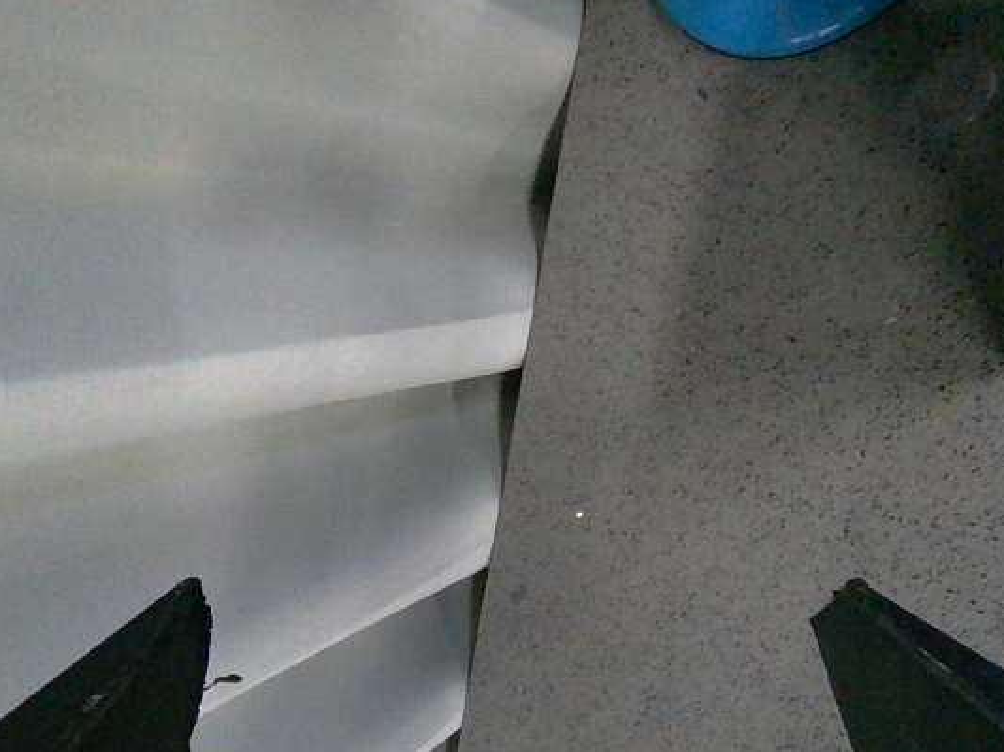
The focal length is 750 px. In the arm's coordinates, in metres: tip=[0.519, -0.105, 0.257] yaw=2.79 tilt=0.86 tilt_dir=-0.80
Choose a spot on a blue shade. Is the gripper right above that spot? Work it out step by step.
Blue shade: at (748, 21)
Going straight down, the gripper lands at: (983, 420)
Error right in the image ≈ -0.105 m
Error up in the image ≈ 0.169 m
Image right, in the arm's axes = (cos(yaw), sin(yaw)) = (cos(2.79), sin(2.79)) = (-0.939, 0.344)
Image up, in the arm's axes = (-sin(yaw), cos(yaw)) = (-0.344, -0.939)
Move = error right * image right + error up * image up = -0.105 * (-0.939, 0.344) + 0.169 * (-0.344, -0.939) = (0.040, -0.195) m
Target = tip + move = (0.519, -0.105) + (0.040, -0.195) = (0.559, -0.300) m
Distance to move = sqrt(0.040^2 + (-0.195)^2) = 0.199 m
Lined up (within 0.02 m)? 0.199 >= 0.02, so no
